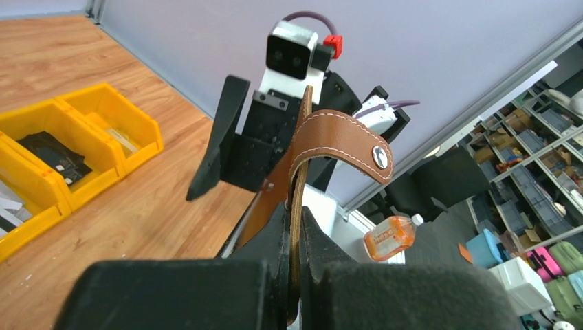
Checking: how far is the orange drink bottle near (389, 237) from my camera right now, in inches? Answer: 35.9 inches.
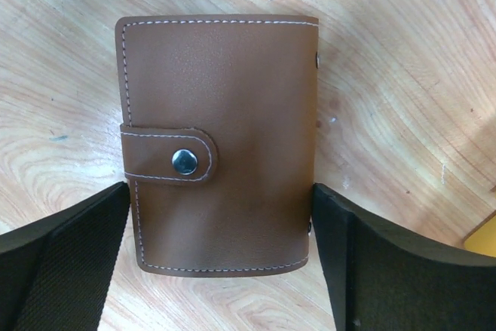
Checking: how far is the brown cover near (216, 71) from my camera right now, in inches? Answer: 4.7 inches.
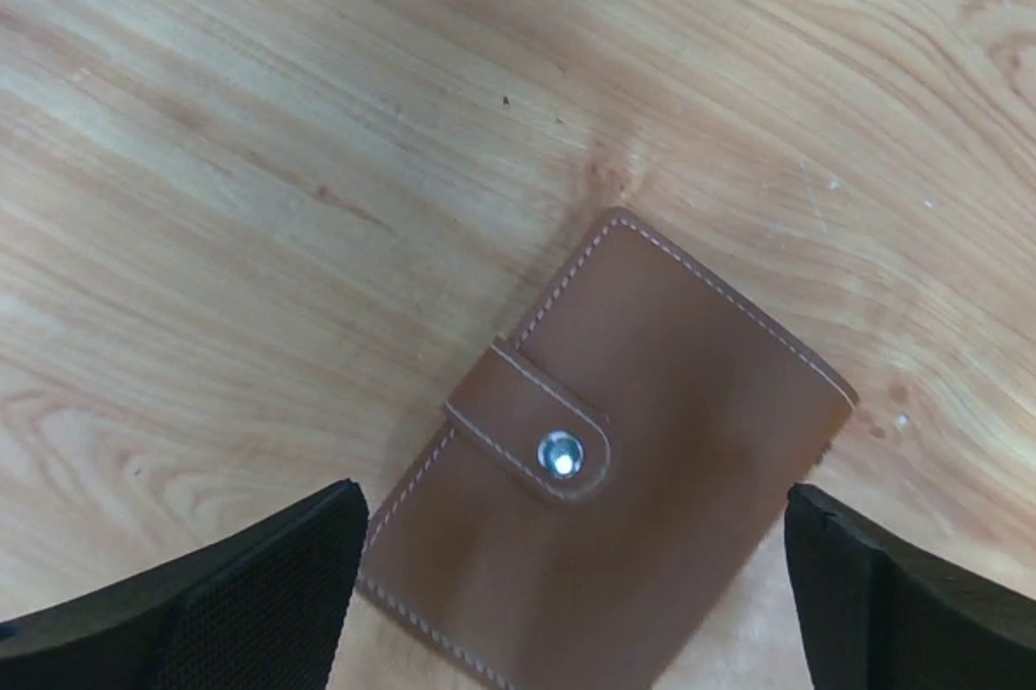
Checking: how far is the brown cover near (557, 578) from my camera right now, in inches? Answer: 6.5 inches.
